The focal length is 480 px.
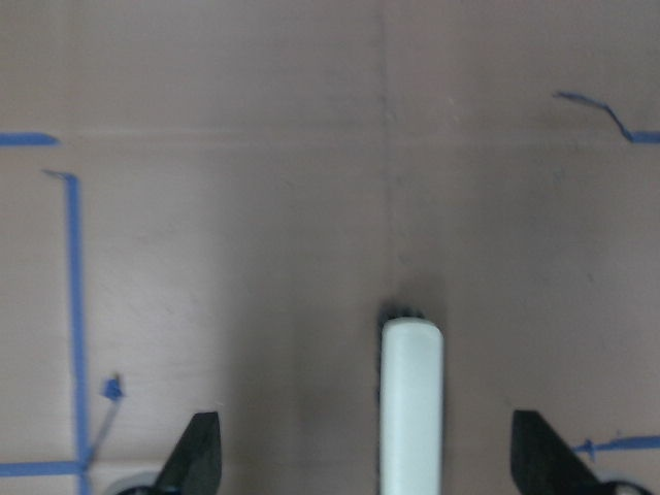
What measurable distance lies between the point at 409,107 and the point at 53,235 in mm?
304

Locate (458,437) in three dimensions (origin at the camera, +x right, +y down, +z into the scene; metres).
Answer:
(0.103, 0.155, 0.393)

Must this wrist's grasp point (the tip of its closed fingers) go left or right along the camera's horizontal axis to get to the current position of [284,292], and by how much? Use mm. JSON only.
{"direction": "left", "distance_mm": 52}

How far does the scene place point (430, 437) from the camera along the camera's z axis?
0.338m

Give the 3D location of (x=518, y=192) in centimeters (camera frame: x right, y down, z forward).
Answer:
(15.3, -4.7, 39.5)

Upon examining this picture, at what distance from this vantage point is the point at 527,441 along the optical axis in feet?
0.440

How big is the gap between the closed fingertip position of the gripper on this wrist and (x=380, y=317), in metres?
0.234

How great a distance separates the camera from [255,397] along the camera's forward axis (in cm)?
38.9

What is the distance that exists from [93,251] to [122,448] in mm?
159

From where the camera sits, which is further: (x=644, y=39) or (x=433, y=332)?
(x=644, y=39)

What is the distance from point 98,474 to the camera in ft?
1.241

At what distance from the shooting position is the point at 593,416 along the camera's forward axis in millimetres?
399

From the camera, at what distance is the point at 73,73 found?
0.381m

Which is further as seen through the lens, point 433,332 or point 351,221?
point 351,221

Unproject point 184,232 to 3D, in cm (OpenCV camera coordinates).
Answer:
(-12.0, -1.4, 38.6)

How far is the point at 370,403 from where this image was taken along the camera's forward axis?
0.392m

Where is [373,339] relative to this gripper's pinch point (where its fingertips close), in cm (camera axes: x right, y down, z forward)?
(2.1, 1.7, 23.2)

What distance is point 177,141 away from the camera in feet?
1.264

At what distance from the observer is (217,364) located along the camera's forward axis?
38.7 cm

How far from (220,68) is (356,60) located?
0.110 metres

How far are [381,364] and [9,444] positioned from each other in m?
0.300

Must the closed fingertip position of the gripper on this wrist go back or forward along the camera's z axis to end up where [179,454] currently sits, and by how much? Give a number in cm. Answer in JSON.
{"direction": "back", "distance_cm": 4.1}

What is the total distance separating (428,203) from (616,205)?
0.516 feet

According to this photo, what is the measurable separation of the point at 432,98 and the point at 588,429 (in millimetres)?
305
